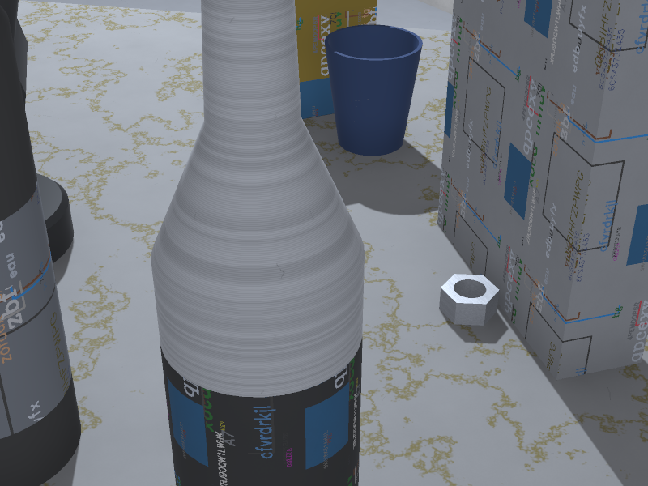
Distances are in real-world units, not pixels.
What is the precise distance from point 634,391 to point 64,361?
31.9 centimetres

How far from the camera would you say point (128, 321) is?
623 millimetres

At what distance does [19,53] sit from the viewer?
62.2 centimetres

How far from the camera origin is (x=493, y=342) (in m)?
0.606

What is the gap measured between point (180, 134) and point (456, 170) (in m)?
0.281

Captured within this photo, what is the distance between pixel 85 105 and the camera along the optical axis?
2.950ft

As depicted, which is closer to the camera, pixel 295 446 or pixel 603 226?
pixel 295 446

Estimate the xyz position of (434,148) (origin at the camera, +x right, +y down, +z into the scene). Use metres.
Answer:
(0.093, -0.079, 0.827)

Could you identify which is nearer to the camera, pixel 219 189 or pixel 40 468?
pixel 219 189

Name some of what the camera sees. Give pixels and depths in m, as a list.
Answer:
- nut [469,300]: 0.614 m
- cup [372,85]: 0.772 m

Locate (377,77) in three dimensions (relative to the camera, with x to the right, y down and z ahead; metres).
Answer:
(0.041, -0.129, 0.768)

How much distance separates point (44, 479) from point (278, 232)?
26.1cm

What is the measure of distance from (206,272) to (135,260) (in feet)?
1.227

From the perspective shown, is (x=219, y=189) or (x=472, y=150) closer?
(x=219, y=189)

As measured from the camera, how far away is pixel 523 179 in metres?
0.575

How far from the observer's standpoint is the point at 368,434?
537mm

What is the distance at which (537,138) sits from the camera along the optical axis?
0.551 meters

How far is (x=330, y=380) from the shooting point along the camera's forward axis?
1.140 ft
